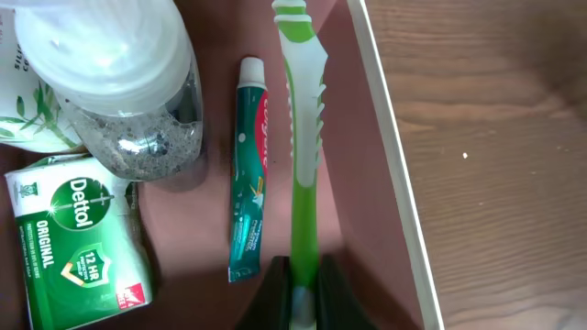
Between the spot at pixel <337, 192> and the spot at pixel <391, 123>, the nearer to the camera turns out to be the spot at pixel <391, 123>.
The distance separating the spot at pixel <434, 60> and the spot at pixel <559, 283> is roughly 23.4 cm.
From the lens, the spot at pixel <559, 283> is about 27.0 cm away.
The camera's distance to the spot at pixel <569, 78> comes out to 30.8 cm.
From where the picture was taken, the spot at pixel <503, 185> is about 26.8 cm away.
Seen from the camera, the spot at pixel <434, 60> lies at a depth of 26.7 cm.
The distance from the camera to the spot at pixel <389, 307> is 17.2 cm.
